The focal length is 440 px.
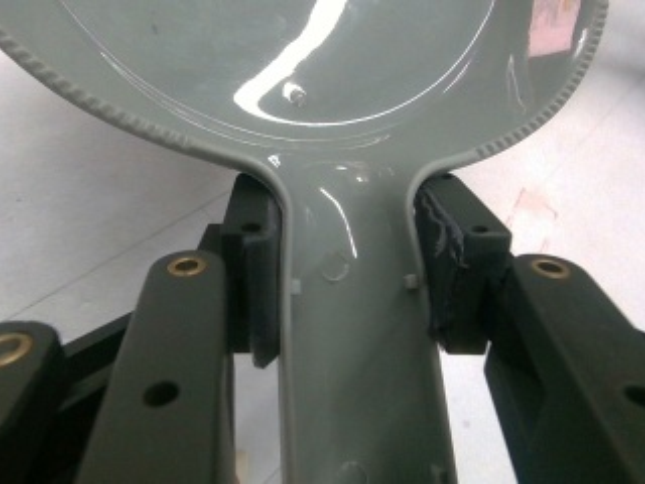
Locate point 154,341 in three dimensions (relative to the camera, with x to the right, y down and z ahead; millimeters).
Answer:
(-23, 14, 60)

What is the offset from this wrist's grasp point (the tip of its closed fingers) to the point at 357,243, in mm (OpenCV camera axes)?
(5, 5, -11)

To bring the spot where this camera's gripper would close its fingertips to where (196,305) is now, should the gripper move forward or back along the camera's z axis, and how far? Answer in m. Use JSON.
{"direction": "back", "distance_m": 0.040}

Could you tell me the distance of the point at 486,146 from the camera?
106mm

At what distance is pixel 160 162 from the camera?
7.08 inches

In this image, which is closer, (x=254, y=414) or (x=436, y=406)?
(x=436, y=406)

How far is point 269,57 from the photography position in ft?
0.381

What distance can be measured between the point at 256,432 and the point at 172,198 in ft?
0.308

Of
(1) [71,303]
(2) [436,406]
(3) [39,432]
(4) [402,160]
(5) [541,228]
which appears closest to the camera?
(3) [39,432]

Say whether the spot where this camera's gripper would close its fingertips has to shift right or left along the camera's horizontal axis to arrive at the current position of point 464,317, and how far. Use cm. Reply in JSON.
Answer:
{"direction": "right", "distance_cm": 2.5}

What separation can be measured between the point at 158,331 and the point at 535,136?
26.9cm

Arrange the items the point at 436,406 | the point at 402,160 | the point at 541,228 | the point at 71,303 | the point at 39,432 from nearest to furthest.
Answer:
1. the point at 39,432
2. the point at 436,406
3. the point at 402,160
4. the point at 71,303
5. the point at 541,228

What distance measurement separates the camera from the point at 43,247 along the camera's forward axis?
149 millimetres

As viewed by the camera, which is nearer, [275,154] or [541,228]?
[275,154]

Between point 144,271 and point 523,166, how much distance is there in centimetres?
21.0

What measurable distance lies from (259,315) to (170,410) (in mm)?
34

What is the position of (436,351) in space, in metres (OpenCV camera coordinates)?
(0.023, 0.023, 0.090)

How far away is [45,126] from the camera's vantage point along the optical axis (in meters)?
0.170

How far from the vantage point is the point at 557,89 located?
112 millimetres

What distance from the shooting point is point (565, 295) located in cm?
7.2

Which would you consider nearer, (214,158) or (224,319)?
(224,319)

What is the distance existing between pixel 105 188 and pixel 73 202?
13 millimetres

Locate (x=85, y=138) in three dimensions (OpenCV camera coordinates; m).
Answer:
(-0.095, -0.042, 0.173)

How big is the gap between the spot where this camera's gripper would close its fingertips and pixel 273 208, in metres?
0.021

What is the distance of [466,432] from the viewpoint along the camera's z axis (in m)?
0.168

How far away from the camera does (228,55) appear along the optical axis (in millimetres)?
112

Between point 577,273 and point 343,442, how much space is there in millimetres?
53
